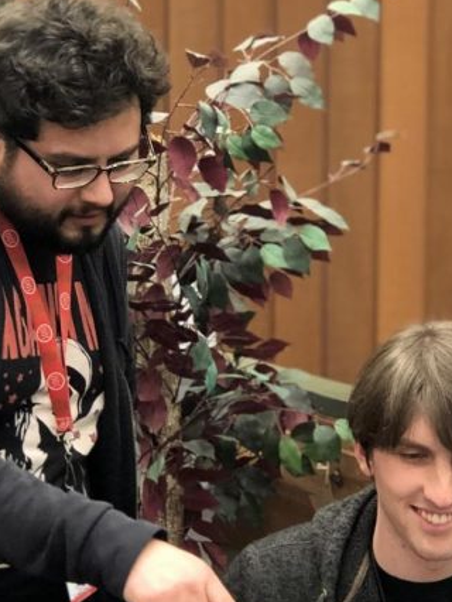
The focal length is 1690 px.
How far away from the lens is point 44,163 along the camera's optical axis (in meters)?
1.72

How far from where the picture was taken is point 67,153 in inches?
67.4

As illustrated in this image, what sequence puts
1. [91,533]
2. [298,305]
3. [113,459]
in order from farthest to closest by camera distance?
[298,305] → [113,459] → [91,533]

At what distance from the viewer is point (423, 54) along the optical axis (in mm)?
4625

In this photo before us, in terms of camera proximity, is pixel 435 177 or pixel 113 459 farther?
pixel 435 177

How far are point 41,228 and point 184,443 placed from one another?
118cm

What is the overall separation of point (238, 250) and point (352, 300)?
182 cm

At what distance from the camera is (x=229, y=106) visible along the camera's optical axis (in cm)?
293

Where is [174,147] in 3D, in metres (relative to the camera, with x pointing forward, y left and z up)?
(2.70, 0.08, 0.24)

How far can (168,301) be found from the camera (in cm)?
282

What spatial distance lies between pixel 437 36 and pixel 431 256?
600 millimetres

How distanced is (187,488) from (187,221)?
0.46m

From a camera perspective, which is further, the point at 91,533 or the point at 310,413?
the point at 310,413

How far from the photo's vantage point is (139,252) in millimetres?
2864

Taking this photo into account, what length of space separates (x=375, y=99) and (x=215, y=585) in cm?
326

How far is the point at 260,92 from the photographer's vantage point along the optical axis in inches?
109

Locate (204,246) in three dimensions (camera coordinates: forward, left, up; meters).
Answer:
(2.80, 0.04, 0.09)

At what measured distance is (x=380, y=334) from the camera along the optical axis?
183 inches

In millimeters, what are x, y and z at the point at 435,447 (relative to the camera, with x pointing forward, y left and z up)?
(1792, -224, -156)

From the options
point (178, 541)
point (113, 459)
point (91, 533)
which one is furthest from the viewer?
point (178, 541)

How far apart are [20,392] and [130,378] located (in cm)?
27

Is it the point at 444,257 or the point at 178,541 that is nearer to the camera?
the point at 178,541

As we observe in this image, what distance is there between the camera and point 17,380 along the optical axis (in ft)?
5.94
